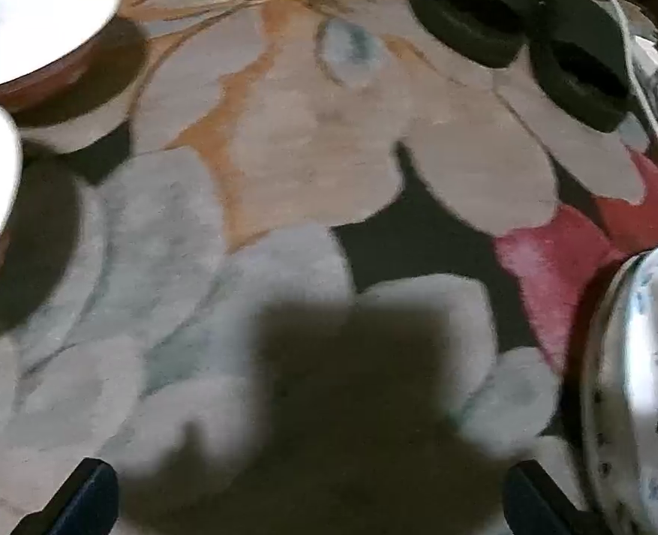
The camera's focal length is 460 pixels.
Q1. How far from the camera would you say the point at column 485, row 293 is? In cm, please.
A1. 22.3

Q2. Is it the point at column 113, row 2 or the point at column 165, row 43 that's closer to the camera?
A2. point at column 113, row 2

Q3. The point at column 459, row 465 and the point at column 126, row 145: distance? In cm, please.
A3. 22.0

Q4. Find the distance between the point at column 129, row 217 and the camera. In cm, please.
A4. 19.7

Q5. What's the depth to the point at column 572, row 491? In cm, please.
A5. 19.1

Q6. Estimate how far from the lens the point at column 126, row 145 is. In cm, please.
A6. 21.2

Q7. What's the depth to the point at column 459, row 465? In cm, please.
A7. 18.4

